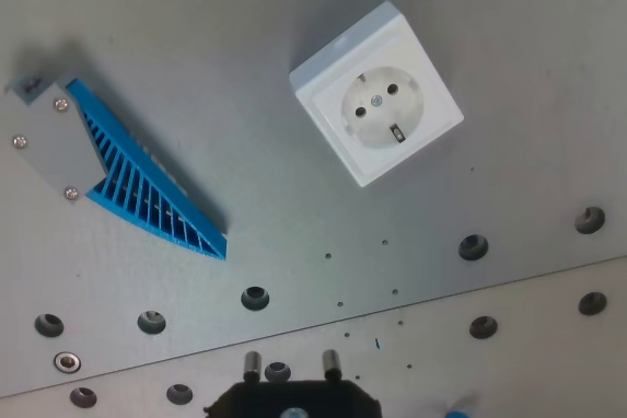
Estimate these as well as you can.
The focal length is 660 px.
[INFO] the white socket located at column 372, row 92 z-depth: 33.3 cm.
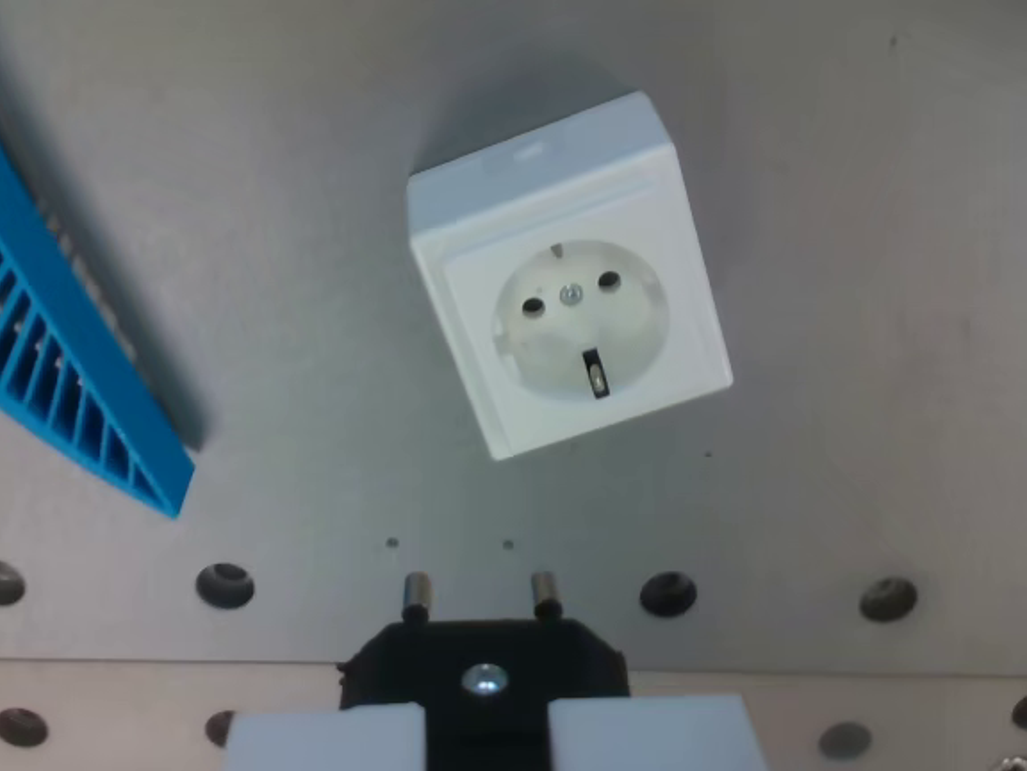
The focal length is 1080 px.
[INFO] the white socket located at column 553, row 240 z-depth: 23.5 cm.
